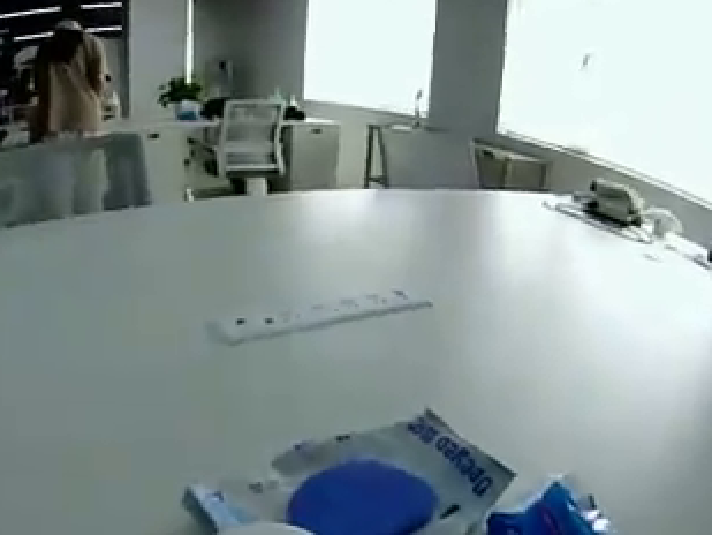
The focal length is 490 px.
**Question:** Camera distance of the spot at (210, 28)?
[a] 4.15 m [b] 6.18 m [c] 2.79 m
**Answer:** b

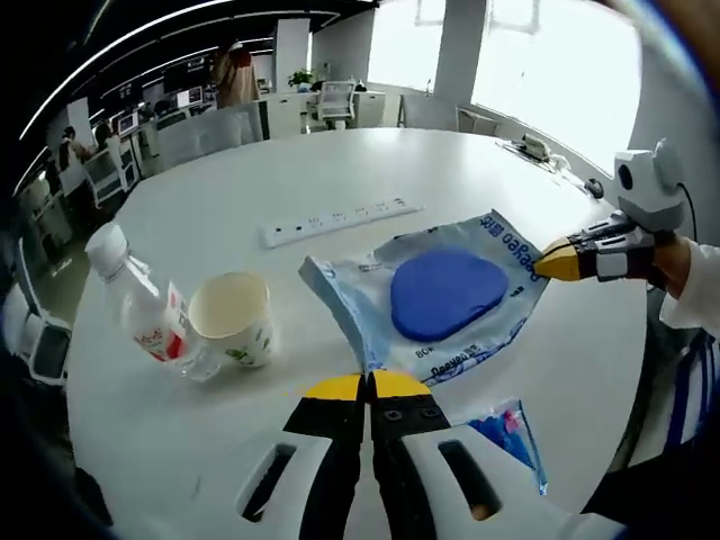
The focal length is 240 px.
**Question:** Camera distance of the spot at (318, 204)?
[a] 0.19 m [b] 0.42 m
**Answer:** b

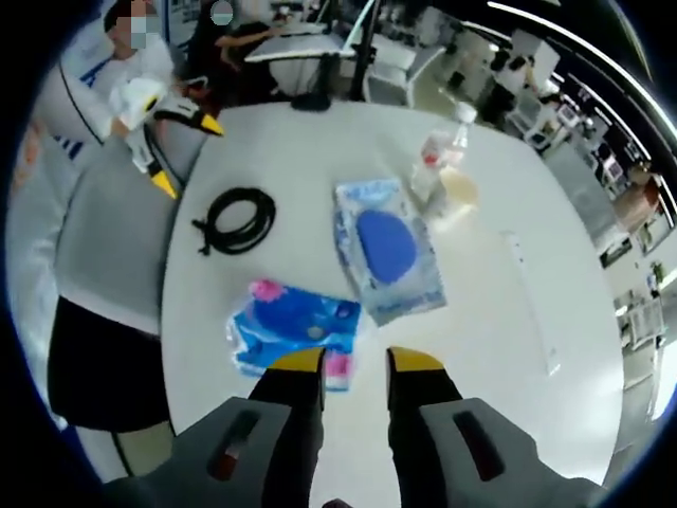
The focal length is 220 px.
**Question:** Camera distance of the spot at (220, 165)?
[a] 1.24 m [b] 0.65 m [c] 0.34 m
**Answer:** c

